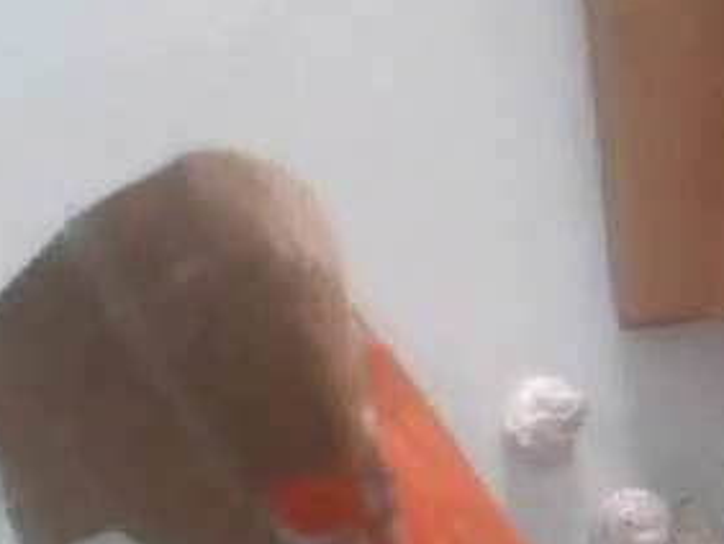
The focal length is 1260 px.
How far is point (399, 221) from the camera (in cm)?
28.2
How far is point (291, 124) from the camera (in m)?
0.28
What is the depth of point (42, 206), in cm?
26.2
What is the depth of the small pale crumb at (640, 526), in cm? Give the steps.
Real size ≈ 1.7 cm
Edges: (594, 526), (668, 526)
Apparent size = 668 - 594 = 74 px
Distance from the camera = focal length · real size / apparent size = 1260 · 1.7 / 74 = 28.9 cm
